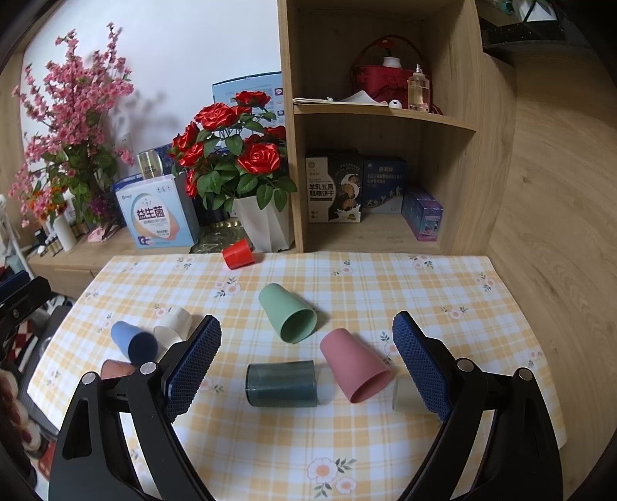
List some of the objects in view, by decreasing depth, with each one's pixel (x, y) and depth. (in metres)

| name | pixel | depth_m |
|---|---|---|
| light blue box | [157, 212] | 0.645 |
| light blue box | [225, 91] | 0.603 |
| white flower pot | [269, 230] | 0.587 |
| red cup | [239, 254] | 0.545 |
| red rose bouquet | [227, 153] | 0.460 |
| light green cup | [294, 320] | 0.417 |
| glass perfume bottle | [418, 85] | 0.404 |
| white cup | [174, 327] | 0.350 |
| blue cup | [139, 346] | 0.332 |
| pink cup | [359, 372] | 0.270 |
| dark green cup | [293, 384] | 0.266 |
| beige cup | [407, 399] | 0.245 |

